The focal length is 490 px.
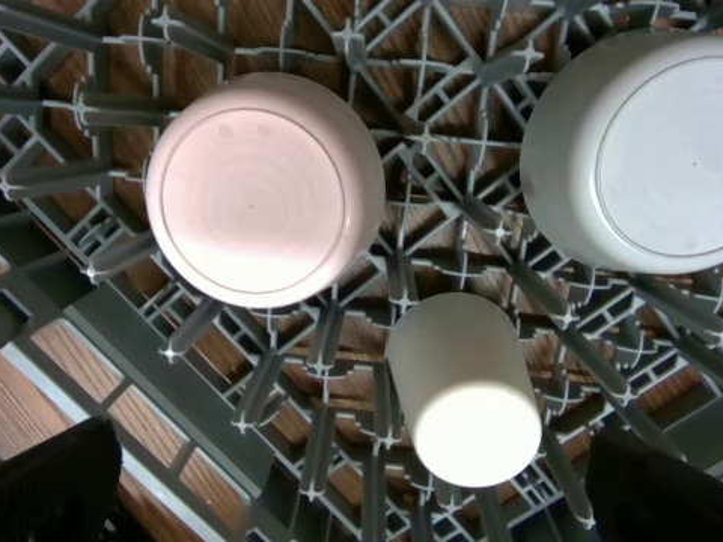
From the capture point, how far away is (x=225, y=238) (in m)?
0.214

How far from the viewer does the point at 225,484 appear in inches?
12.62

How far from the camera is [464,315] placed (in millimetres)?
258

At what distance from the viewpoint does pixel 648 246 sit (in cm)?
21.5

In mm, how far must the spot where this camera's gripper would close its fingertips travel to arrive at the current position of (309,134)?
140

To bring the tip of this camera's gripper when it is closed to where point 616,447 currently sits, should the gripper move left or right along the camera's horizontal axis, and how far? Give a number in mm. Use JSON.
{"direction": "right", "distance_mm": 47}

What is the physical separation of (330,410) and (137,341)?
0.432 feet

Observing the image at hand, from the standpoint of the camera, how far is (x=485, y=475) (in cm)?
22.1

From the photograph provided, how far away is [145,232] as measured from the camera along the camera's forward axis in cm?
28.2

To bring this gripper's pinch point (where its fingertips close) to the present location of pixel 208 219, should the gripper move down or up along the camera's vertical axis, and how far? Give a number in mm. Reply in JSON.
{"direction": "up", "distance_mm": 57}

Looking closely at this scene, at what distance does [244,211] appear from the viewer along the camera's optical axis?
211 mm

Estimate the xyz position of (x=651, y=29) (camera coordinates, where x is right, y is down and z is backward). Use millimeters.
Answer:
(152, -127, -257)

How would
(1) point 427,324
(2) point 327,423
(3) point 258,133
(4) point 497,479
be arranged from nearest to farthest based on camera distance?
(3) point 258,133, (4) point 497,479, (1) point 427,324, (2) point 327,423

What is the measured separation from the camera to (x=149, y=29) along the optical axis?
254 millimetres

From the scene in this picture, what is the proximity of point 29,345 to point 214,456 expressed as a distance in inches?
4.69

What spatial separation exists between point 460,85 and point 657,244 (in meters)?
0.134

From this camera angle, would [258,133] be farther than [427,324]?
No

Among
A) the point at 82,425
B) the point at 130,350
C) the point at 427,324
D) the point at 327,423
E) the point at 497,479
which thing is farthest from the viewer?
the point at 327,423

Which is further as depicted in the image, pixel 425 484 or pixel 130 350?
pixel 425 484

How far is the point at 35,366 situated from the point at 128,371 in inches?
2.02

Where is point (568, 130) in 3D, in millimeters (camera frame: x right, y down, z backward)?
(90, -61, -213)

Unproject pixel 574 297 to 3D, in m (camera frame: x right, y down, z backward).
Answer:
(0.132, 0.016, -0.304)

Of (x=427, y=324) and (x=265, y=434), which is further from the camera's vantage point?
(x=265, y=434)

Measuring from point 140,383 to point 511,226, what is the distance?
0.237 m

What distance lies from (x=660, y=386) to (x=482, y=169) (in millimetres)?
195

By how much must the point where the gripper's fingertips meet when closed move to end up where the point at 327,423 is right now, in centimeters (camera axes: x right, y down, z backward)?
(-2.0, 6.5, -22.1)

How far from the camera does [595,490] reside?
94 mm
